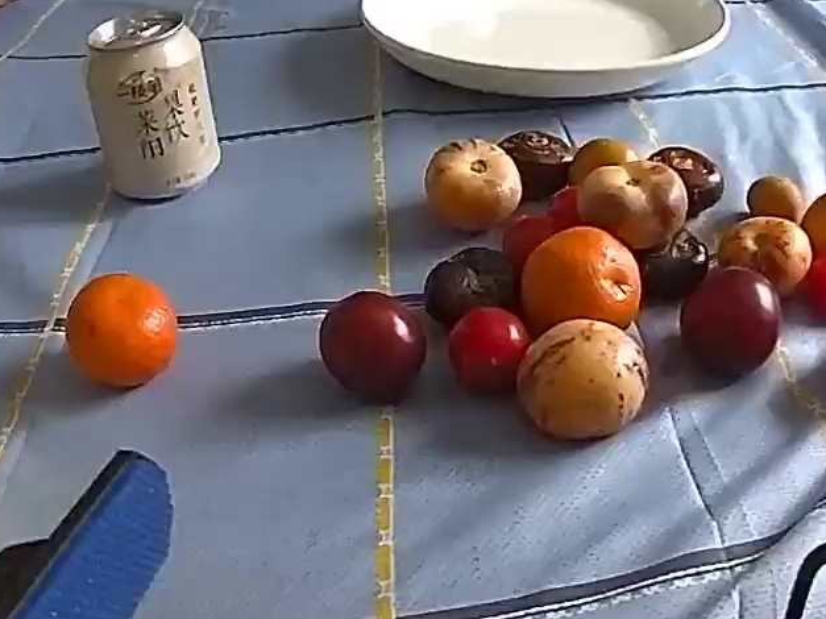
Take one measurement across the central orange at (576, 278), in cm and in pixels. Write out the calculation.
Real size: about 4.6 cm
Edges: (521, 281), (641, 275)
Size in pixels = sqrt((641 - 521)^2 + (281 - 275)^2) = 120 px
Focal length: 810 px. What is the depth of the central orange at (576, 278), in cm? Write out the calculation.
Distance = focal length * real size / size in pixels = 810 * 4.6 / 120 = 31.0 cm
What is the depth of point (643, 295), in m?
0.341
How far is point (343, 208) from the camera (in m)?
0.404
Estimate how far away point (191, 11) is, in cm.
65.5
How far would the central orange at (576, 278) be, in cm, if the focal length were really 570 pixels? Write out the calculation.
Distance = focal length * real size / size in pixels = 570 * 4.6 / 120 = 21.9 cm
